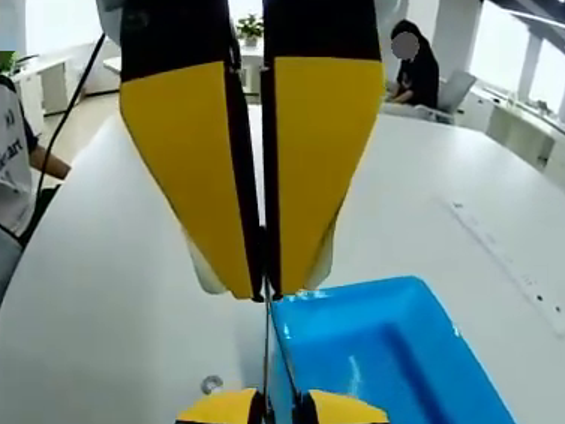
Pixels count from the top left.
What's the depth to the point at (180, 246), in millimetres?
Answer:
309 mm.
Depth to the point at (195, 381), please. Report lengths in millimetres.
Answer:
191 mm.
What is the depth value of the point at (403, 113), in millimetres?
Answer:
2056 mm.
